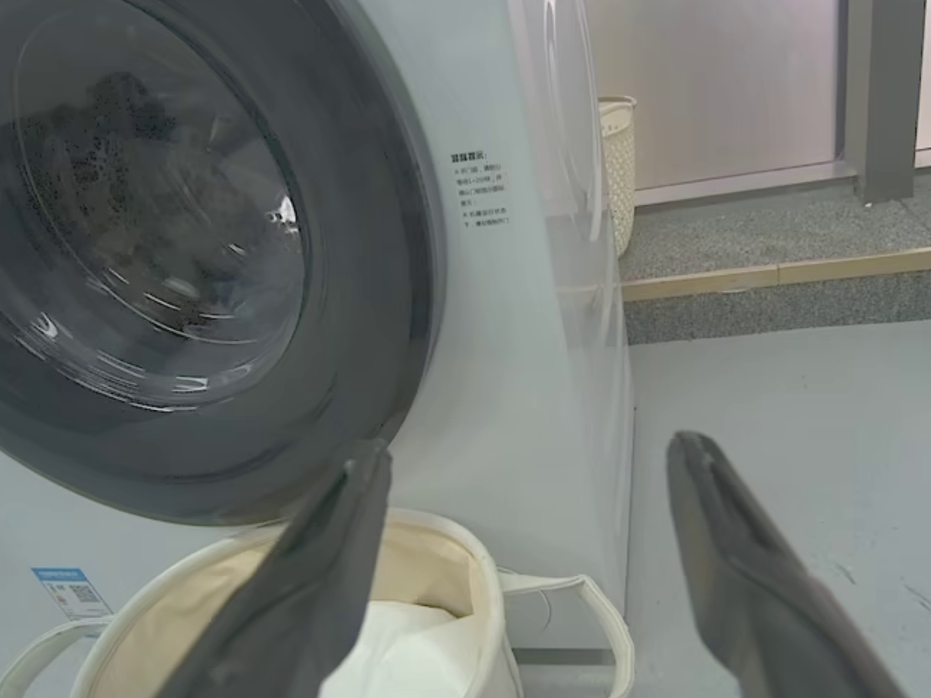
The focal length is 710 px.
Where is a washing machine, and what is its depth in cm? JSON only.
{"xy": [152, 91], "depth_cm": 45.4}
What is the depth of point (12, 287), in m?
0.555
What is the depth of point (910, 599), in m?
0.656
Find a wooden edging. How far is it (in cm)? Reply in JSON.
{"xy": [752, 274], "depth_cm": 111.3}
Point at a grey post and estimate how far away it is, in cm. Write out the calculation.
Location: (872, 59)
Opposite edges: (845, 21), (924, 22)
Apparent size = sqrt((924 - 845)^2 + (22 - 21)^2) = 79 px
Actual size: about 11.6 cm
Depth = focal length * actual size / apparent size = 710 * 11.6 / 79 = 104.3 cm
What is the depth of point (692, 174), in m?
1.329
